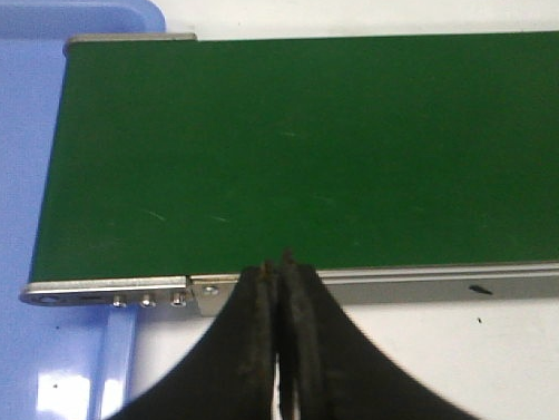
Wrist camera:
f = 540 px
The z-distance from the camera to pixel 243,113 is 30.6 cm.
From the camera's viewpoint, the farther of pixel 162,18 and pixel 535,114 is pixel 162,18.
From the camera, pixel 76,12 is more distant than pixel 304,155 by 8.7 cm.
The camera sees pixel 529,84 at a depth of 31.8 cm.
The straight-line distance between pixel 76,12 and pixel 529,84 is 30.5 cm.
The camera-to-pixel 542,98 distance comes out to 31.4 cm.
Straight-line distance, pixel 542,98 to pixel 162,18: 25.3 cm.
